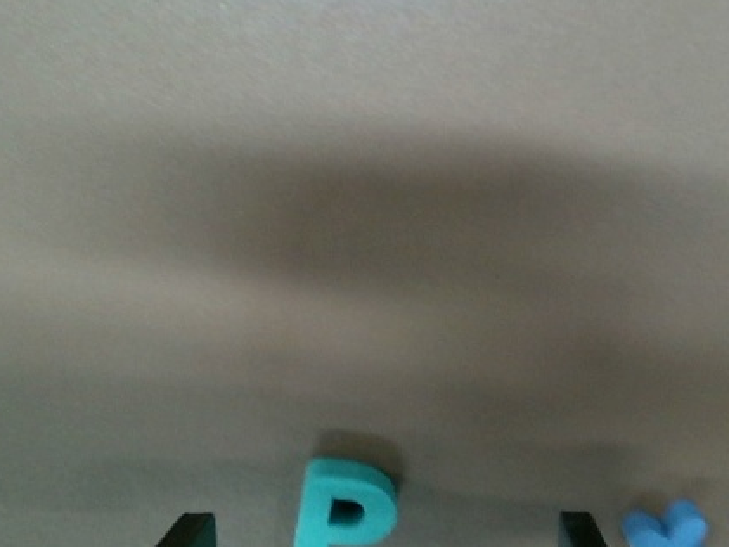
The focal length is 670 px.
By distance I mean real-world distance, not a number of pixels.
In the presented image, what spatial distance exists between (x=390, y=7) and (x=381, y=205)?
0.142 feet

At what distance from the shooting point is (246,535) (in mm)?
190

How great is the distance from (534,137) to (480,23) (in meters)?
0.028

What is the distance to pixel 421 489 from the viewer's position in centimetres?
18.4

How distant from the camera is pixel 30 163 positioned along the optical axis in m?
0.158

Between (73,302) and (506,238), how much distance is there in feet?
0.346

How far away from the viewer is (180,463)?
0.182 m

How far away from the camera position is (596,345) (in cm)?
16.8

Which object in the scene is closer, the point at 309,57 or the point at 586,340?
the point at 309,57

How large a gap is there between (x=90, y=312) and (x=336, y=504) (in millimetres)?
81

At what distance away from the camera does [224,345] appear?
171 millimetres

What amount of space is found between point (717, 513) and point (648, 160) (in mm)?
108

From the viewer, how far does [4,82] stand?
5.99 inches

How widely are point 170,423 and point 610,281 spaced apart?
118 millimetres

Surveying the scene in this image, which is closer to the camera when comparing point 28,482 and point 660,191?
point 660,191

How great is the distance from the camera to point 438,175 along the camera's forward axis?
0.510ft

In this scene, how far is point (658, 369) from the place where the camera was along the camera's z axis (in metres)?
0.170

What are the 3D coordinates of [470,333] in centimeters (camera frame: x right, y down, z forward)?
(2.7, 1.5, 16.8)

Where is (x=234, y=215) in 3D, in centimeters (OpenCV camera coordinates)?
(-3.0, -1.3, 16.0)

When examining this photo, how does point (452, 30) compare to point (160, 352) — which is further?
point (160, 352)

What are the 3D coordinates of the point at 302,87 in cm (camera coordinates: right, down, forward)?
(-1.3, -4.1, 15.0)
